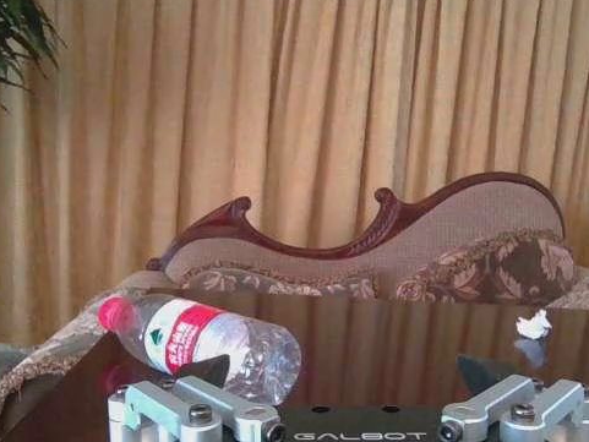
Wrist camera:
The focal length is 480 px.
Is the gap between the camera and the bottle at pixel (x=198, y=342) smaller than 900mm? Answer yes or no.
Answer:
Yes.
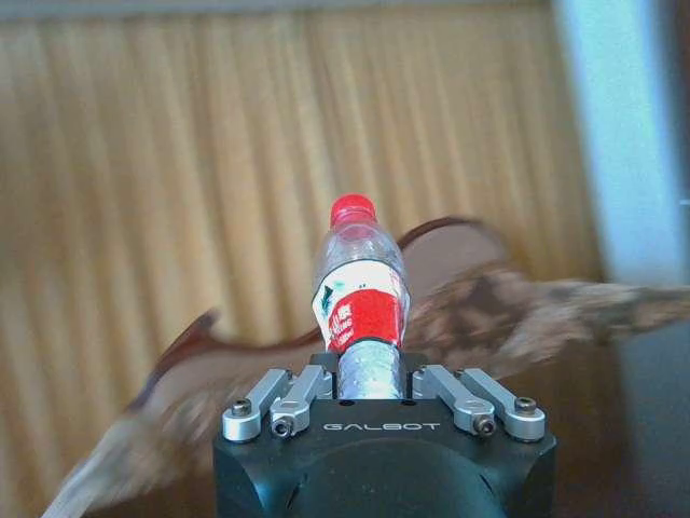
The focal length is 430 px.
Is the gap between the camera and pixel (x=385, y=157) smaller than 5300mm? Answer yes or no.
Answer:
Yes.
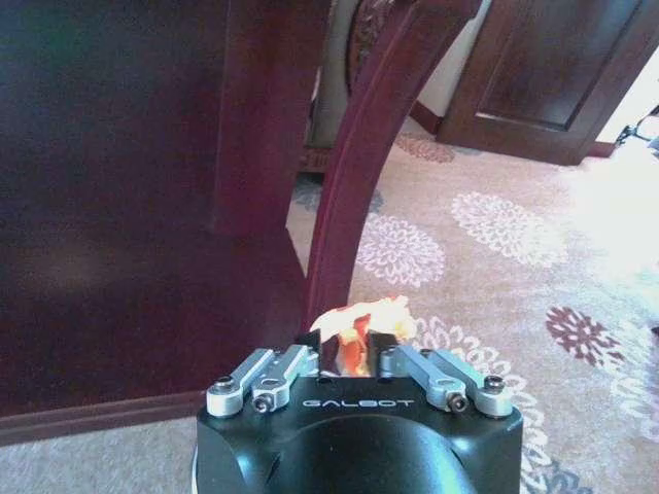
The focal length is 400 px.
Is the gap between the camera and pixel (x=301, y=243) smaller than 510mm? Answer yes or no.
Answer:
No.
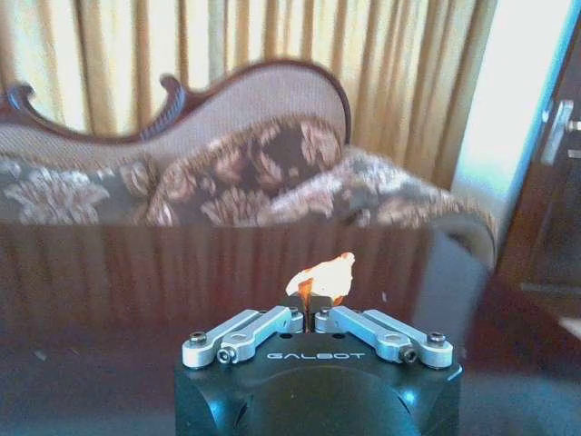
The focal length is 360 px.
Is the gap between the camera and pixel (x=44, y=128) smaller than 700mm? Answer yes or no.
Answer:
No.
